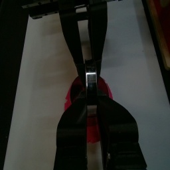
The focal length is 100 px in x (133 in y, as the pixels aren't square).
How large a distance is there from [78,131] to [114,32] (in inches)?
8.32

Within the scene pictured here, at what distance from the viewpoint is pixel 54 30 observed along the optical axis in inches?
10.20

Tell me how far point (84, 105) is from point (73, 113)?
0.052 ft

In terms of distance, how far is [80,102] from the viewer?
108 mm

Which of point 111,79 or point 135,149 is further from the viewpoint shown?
point 111,79

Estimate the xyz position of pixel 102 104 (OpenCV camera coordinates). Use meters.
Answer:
(0.018, 0.014, 0.101)

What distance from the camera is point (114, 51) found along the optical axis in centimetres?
22.2

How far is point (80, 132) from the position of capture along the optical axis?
0.071 m

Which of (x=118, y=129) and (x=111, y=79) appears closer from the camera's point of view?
(x=118, y=129)

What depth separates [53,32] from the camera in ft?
0.845

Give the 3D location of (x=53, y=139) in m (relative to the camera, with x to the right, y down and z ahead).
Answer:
(-0.057, 0.076, 0.191)

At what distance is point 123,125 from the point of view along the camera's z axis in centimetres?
7.2

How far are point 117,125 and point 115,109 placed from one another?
20 mm

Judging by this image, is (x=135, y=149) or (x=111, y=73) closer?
(x=135, y=149)

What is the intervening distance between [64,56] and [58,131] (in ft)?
0.596

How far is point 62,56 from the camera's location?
23.7 cm

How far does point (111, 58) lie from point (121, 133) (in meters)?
0.166

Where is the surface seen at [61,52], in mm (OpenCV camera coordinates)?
(-53, -56, 240)

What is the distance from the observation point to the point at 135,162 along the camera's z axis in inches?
2.48

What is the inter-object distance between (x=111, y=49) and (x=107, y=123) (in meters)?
0.172

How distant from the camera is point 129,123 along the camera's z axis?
7.2 cm
